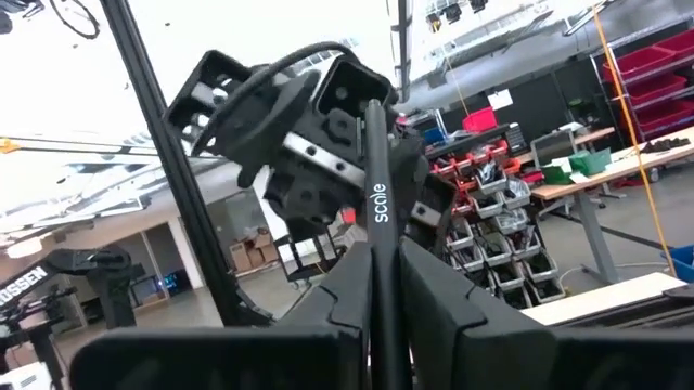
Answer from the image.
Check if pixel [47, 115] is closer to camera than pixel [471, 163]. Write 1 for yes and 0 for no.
0
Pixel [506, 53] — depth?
461 centimeters
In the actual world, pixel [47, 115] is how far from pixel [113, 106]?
52 centimeters
